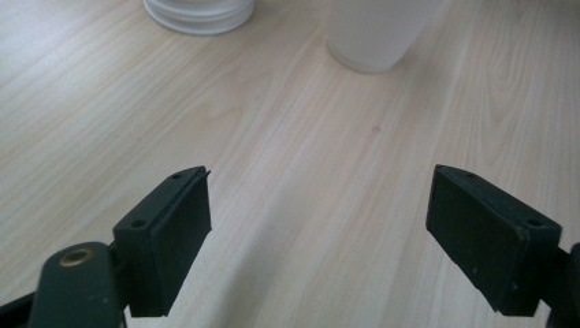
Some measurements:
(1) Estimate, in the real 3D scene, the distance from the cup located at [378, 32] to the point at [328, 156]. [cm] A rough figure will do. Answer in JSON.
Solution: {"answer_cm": 9}
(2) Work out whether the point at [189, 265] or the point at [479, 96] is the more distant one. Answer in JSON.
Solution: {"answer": "point at [479, 96]"}
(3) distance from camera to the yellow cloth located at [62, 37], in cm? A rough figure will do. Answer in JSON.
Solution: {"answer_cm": null}
